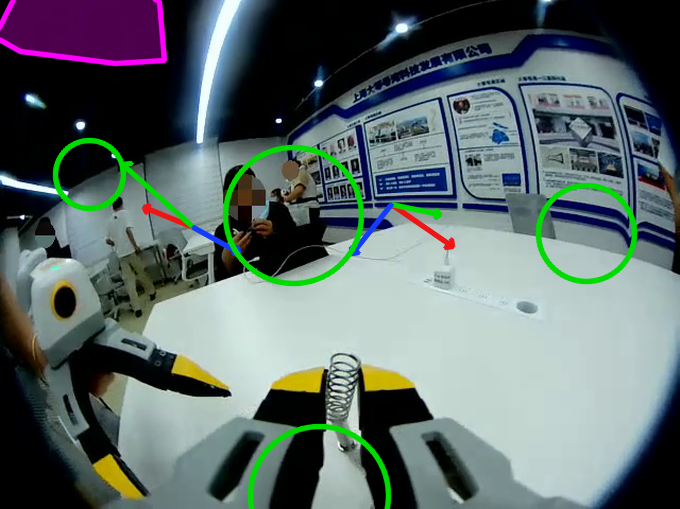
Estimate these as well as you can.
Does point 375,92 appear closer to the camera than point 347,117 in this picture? yes
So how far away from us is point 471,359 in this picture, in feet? 0.7 feet
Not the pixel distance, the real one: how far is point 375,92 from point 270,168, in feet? 9.8 feet
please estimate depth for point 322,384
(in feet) 0.3 feet
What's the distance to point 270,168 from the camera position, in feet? 14.4 feet
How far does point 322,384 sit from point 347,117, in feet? 11.1 feet
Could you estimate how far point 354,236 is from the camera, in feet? 11.7 feet
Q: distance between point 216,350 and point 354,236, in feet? 10.9 feet
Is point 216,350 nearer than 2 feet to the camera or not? yes
